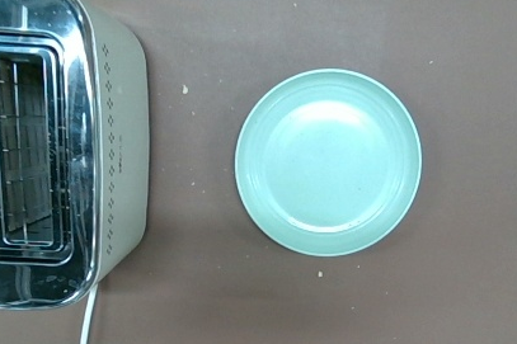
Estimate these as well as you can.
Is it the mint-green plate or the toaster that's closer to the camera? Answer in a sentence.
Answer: Of the two, the mint-green plate and the toaster, the one nearest the camera is the toaster.
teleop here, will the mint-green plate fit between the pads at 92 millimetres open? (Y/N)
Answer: N
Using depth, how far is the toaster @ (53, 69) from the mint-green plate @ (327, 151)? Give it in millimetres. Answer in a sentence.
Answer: Measured point to point, the toaster @ (53, 69) and the mint-green plate @ (327, 151) are 285 millimetres apart.
